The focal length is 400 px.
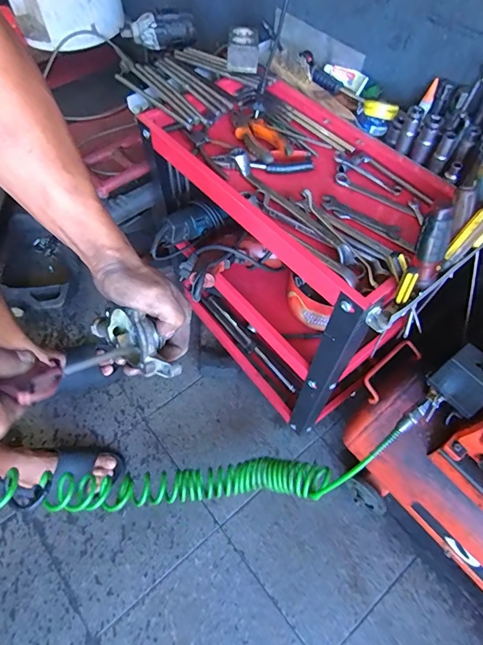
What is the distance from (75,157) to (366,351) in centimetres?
47.8

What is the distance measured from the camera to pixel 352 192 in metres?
0.616

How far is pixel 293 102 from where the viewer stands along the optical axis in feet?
2.260

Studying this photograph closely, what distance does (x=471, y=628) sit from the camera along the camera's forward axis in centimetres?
75.6

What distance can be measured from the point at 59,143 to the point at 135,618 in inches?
32.30

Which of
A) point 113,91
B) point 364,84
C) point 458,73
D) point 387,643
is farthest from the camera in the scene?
point 113,91

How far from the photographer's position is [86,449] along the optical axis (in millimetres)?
898

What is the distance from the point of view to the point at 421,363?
722 mm

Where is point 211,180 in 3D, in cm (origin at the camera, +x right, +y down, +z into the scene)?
(-4.3, -20.3, 57.4)

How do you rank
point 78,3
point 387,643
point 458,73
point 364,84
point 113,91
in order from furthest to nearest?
point 113,91
point 78,3
point 387,643
point 364,84
point 458,73

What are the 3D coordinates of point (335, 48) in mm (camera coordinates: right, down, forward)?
(160, -467, 683)

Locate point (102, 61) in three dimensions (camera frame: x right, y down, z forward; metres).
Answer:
(-0.370, -0.692, 1.066)

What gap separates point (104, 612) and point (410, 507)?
1.975ft

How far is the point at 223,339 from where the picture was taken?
961 mm

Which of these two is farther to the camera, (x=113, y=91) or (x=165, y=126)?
(x=113, y=91)

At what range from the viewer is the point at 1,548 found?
801 millimetres

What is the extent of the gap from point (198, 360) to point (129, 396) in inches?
7.41

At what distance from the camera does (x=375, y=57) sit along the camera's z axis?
64.4cm

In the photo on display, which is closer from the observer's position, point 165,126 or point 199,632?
point 165,126

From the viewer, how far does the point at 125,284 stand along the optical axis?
0.361 metres

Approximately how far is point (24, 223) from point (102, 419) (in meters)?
0.643

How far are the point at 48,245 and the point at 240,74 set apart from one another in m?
0.772

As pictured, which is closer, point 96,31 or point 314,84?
point 314,84
